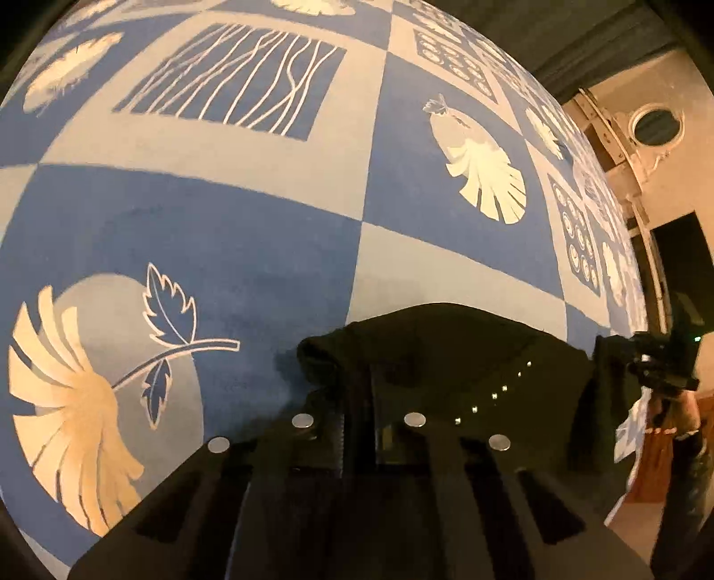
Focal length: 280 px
Which is nearer to us in this shot, the spot at [532, 135] or the spot at [171, 226]?
Answer: the spot at [171, 226]
Which is nearer in depth, the spot at [159, 247] or the spot at [460, 337]?
Answer: the spot at [159, 247]
Work out how far the spot at [215, 255] is from the camera's viewpoint. I need it in mm.
Answer: 104 millimetres
camera to the spot at [270, 217] distance pls
I need it in mm.
Answer: 118 millimetres
